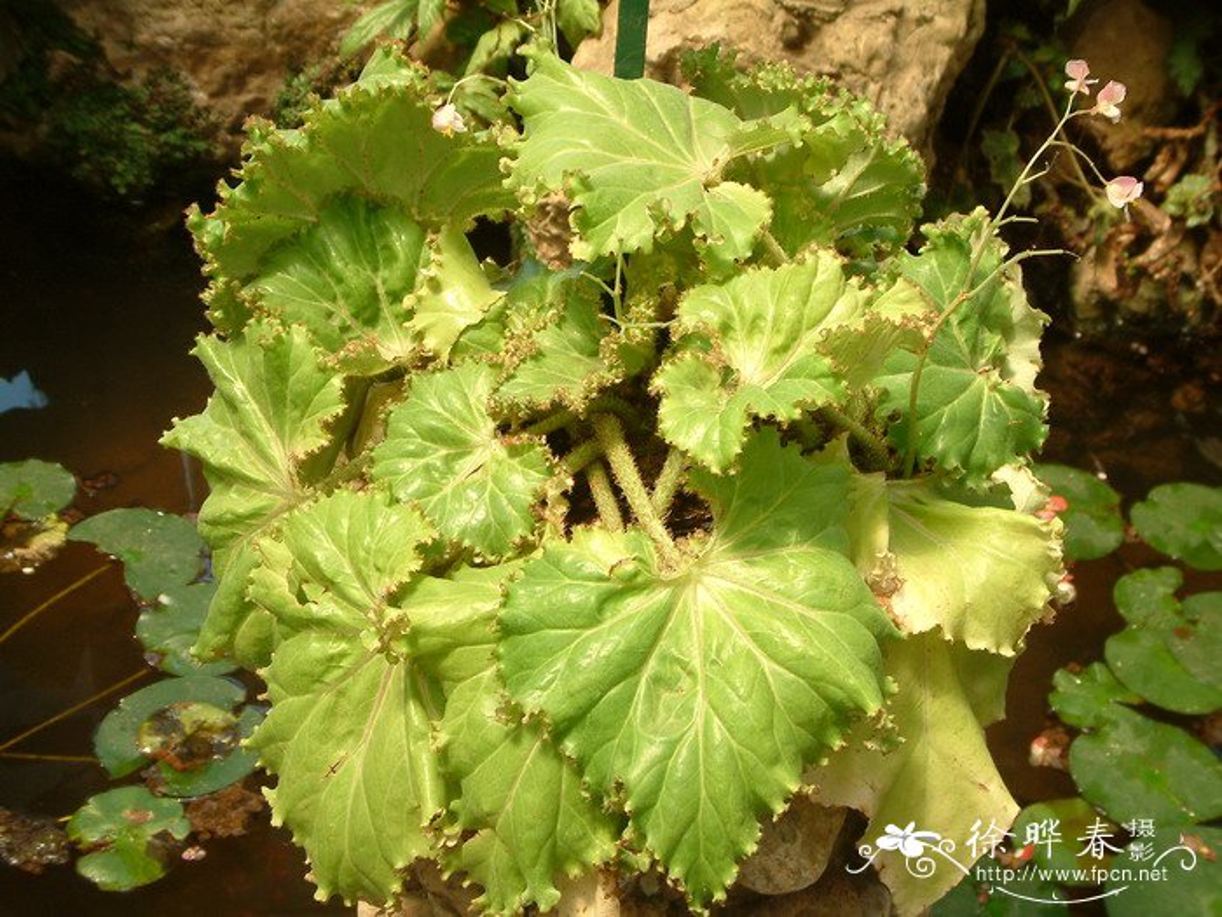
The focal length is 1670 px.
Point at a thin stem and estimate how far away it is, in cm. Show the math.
Location: (934, 336)
Opposite edges: (905, 475), (1020, 252)
Span in pixels = √((1020 - 905)² + (475 - 252)²) = 251 px
Real span ≈ 11.4 cm
Distance from the camera = focal length · real span / span in pixels = 1670 · 11.4 / 251 = 75.8 cm
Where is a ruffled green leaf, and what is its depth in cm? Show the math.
Location: (690, 675)
Opposite edges: (501, 661), (878, 685)
Span in pixels = √((878 - 501)² + (685 - 661)²) = 378 px
Real span ≈ 15.3 cm
Distance from the camera = focal length · real span / span in pixels = 1670 · 15.3 / 378 = 67.6 cm
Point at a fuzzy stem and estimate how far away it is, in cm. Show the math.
Location: (632, 484)
Opposite edges: (597, 414), (672, 563)
Span in pixels = √((672 - 597)² + (563 - 414)²) = 167 px
Real span ≈ 7.6 cm
Distance from the camera = focal length · real span / span in pixels = 1670 · 7.6 / 167 = 76.0 cm
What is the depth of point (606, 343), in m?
0.761
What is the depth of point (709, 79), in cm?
84.2
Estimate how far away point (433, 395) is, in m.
0.763
